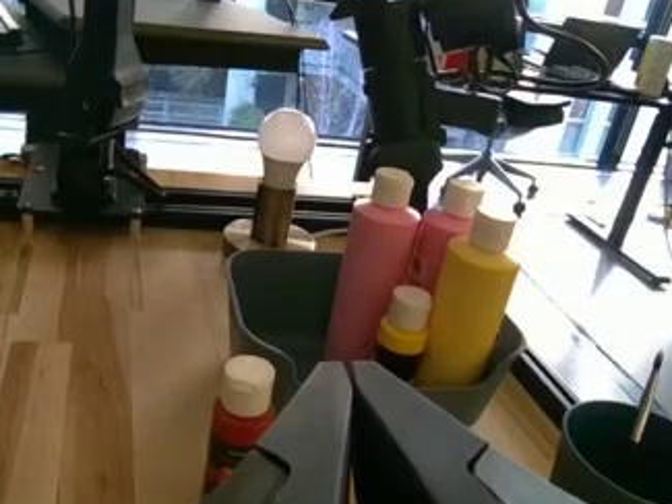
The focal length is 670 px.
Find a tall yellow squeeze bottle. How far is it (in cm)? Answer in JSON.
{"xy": [476, 281], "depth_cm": 43.7}
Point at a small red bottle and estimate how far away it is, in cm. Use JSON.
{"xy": [242, 407], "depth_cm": 35.1}
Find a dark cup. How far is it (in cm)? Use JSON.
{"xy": [656, 480], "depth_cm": 35.9}
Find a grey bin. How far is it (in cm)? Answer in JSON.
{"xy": [278, 279], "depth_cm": 54.3}
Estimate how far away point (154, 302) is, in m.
0.59
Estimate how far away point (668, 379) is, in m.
2.25
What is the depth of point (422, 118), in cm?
56.6
